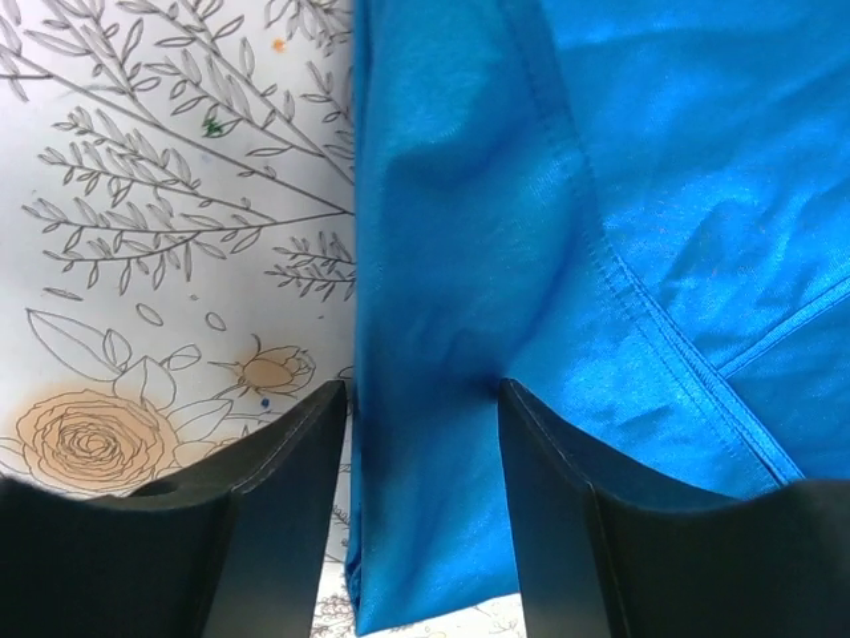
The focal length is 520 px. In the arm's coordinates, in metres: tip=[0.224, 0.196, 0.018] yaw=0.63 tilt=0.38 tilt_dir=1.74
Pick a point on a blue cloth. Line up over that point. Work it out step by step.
Blue cloth: pixel (603, 185)
Where the gripper would land: (420, 392)
Error right in the picture ≈ 0.046 m
Error up in the picture ≈ 0.057 m
Picture right, in the arm's axes = (cos(yaw), sin(yaw)) = (cos(0.63), sin(0.63)) = (0.808, 0.589)
Picture up, in the arm's axes = (-sin(yaw), cos(yaw)) = (-0.589, 0.808)
Move = error right × picture right + error up × picture up = 0.046 × (0.808, 0.589) + 0.057 × (-0.589, 0.808) = (0.004, 0.073) m
Target = tip + move = (0.224, 0.196) + (0.004, 0.073) = (0.228, 0.269) m
Distance to move = √(0.004² + 0.073²) = 0.073 m
Lined up to begin with (within 0.02 m)? 0.073 ≥ 0.02, so no
